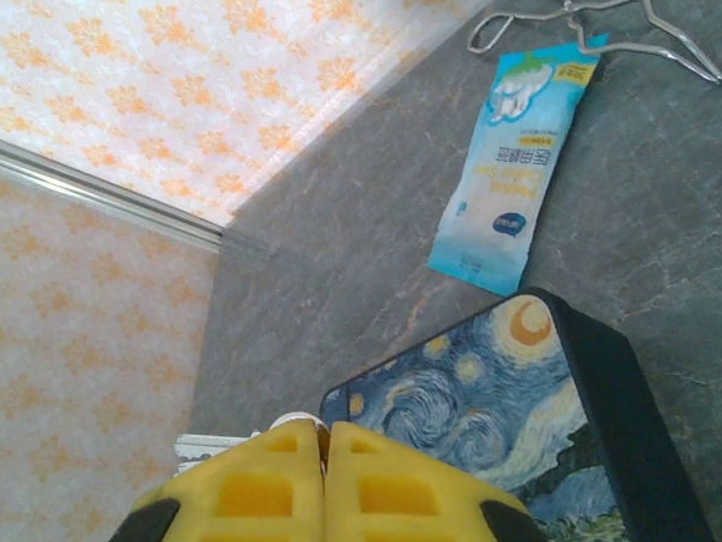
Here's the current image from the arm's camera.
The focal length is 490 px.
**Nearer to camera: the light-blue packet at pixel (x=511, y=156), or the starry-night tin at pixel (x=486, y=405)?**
starry-night tin

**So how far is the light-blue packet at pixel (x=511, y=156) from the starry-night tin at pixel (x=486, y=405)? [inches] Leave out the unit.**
7.5

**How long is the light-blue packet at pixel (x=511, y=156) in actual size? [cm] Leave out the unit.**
17.4

